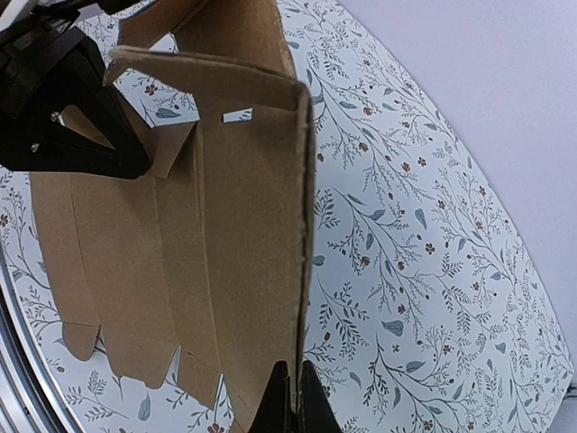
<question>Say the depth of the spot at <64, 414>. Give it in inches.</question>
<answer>about 8.1 in</answer>
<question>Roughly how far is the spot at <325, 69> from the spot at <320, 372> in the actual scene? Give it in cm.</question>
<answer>about 44.1 cm</answer>
